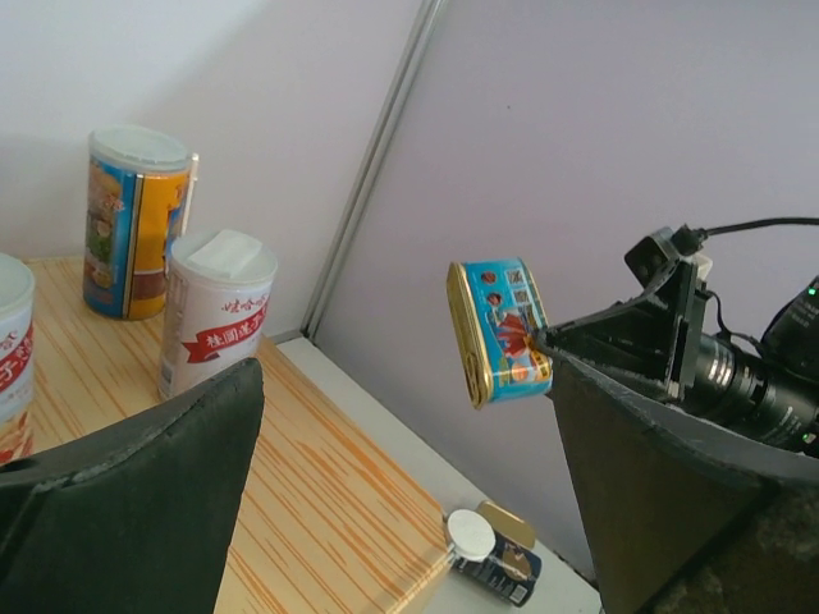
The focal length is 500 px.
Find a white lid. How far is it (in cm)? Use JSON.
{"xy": [470, 531], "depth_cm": 34.5}
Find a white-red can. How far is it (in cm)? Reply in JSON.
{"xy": [223, 269], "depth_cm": 30.7}
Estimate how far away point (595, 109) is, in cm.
70.2
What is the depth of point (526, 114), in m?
0.755
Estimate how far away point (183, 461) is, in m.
0.098
